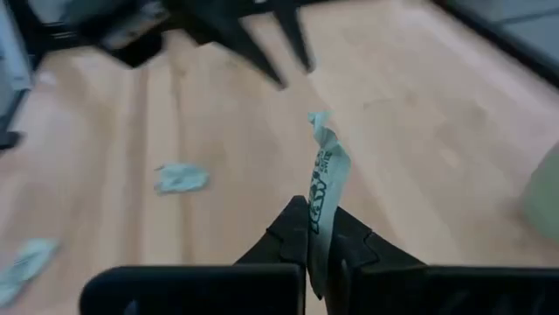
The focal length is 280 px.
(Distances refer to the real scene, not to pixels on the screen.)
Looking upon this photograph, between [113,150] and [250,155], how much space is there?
0.170m

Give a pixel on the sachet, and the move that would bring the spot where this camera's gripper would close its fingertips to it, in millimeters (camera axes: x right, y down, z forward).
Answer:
(316, 229), offset (0, 3, -24)

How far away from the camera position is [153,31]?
0.613 ft

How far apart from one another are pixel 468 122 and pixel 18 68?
25.35 inches

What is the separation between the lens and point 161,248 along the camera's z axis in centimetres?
26.2

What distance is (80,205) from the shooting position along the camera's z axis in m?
0.296

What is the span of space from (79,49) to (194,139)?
340 millimetres

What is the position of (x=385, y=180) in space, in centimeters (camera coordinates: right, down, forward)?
(11.0, 2.2, 29.7)

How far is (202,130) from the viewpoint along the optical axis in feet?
1.167

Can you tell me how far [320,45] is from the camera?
466 mm

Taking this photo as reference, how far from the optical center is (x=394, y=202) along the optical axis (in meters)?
0.282

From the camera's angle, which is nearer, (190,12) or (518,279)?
(518,279)

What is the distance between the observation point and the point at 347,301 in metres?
0.065

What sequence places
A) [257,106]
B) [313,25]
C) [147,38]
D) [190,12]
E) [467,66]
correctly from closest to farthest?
[190,12] → [147,38] → [257,106] → [467,66] → [313,25]

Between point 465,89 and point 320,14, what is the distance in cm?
29.3

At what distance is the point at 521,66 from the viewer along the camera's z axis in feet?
1.328

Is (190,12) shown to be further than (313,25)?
No

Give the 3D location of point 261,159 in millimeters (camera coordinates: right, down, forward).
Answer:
(-22, 0, 322)
